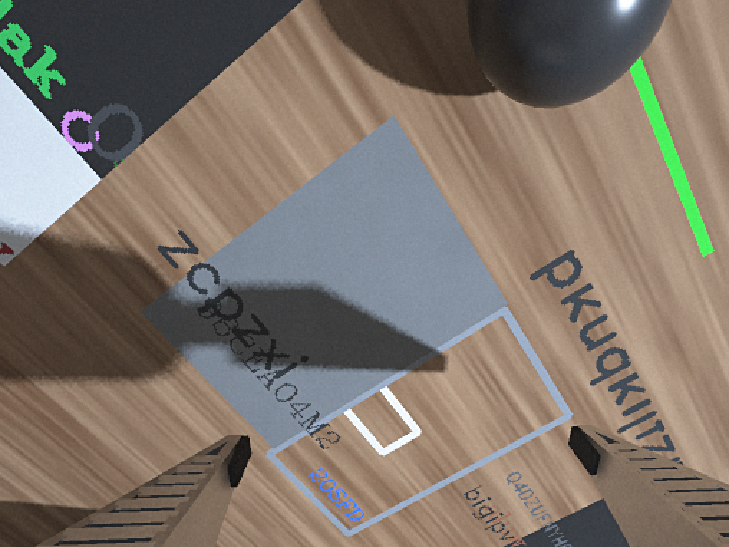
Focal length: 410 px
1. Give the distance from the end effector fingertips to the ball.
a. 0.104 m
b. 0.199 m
a
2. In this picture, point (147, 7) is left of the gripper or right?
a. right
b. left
b
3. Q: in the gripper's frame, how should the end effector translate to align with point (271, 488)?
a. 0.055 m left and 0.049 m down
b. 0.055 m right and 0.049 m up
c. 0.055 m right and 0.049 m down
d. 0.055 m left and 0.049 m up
a
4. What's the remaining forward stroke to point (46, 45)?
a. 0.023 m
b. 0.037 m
b
